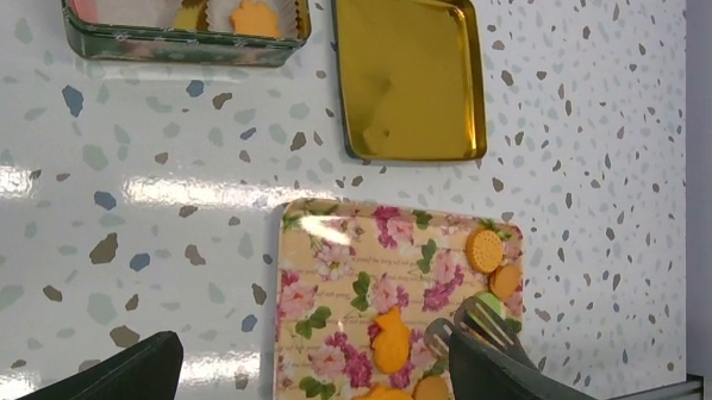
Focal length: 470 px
[request] is the flower-shaped orange cookie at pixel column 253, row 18 on the right of the claw?
A) No
B) Yes
[reply] A
[request] Should the tray at pixel column 408, row 51 go left or right, in this view, to end up in line with the gripper?
A) right
B) left
[reply] B
